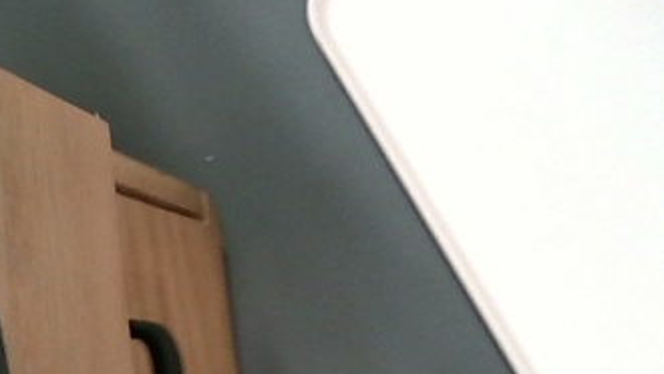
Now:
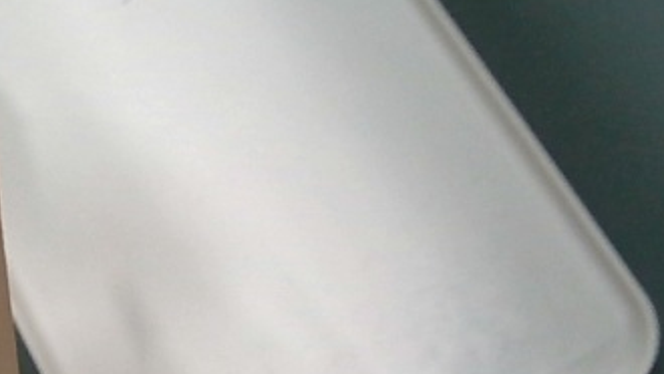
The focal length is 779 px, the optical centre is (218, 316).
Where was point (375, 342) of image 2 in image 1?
out of view
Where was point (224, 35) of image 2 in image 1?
out of view
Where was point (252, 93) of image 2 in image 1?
out of view
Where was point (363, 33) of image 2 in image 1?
out of view
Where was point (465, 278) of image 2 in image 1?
out of view
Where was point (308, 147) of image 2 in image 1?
out of view
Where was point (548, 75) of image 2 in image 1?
out of view
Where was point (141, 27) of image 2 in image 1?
out of view
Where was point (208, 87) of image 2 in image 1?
out of view
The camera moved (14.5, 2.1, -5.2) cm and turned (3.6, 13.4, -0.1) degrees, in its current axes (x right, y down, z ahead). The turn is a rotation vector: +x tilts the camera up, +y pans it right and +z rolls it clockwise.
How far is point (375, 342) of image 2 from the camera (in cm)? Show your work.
Same point in image 1: out of view, so can't triangulate
Depth: about 38.1 cm
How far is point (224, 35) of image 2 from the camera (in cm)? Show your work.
Same point in image 1: out of view, so can't triangulate
Depth: about 41.7 cm
